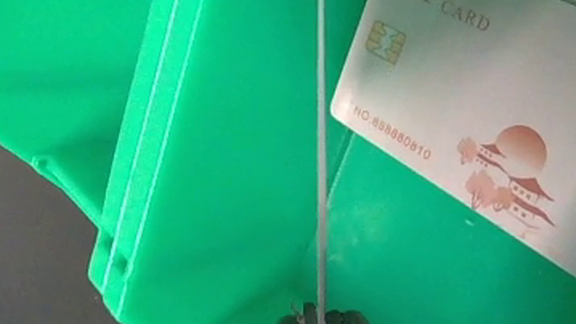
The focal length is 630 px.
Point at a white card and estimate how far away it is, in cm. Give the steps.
Pixel: (511, 95)
Opposite edges: (477, 211), (561, 3)
Apparent size = √((561 − 477)² + (211 − 3)²) = 224 px
True size ≈ 5.3 cm
Distance from the camera = focal length × true size ÷ apparent size = 630 × 5.3 ÷ 224 = 14.9 cm
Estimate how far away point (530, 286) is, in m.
0.17
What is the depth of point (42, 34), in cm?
24.9
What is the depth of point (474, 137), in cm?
15.5
